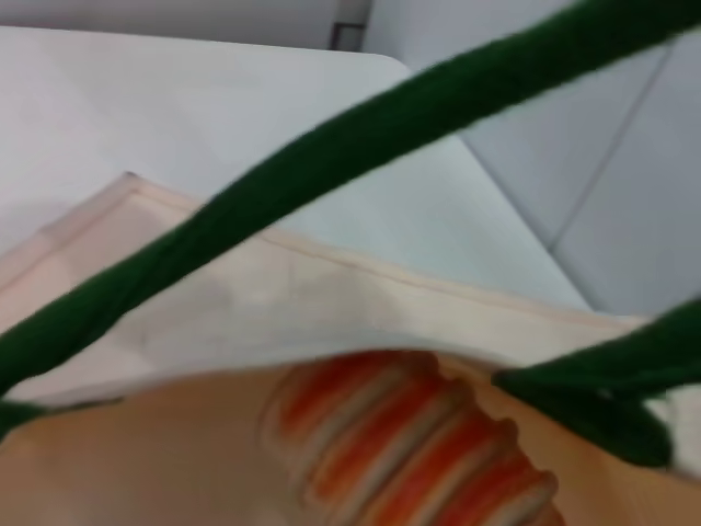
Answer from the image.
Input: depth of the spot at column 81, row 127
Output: 517 mm.
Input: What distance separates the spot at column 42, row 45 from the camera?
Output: 593 mm.
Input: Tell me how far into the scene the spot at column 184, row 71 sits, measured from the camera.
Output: 617 mm.
